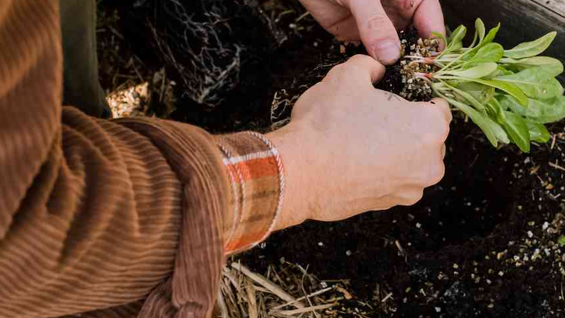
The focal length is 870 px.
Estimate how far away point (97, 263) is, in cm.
52.3
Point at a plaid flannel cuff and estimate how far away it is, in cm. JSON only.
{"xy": [252, 187], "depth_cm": 60.4}
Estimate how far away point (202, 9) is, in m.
0.921
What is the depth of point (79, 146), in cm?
53.5
